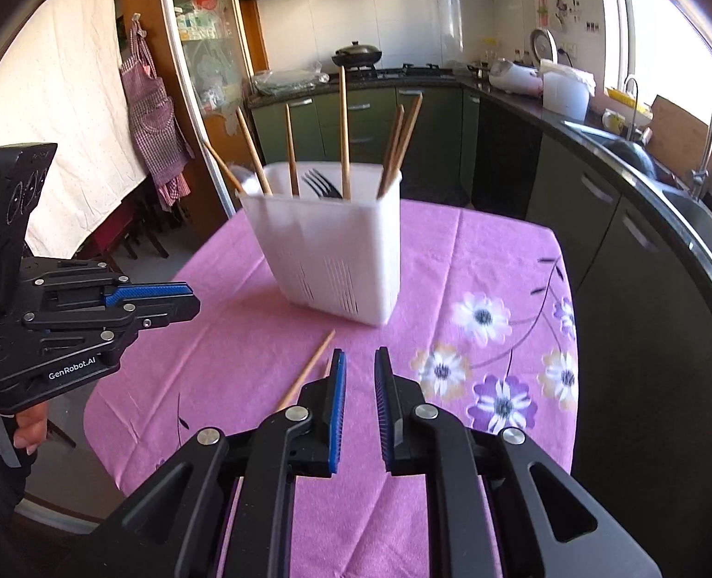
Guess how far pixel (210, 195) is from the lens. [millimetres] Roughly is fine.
around 1244 mm
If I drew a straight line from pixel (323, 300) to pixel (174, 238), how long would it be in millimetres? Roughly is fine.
around 2165 mm
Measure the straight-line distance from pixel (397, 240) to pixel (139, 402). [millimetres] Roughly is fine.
around 366 mm
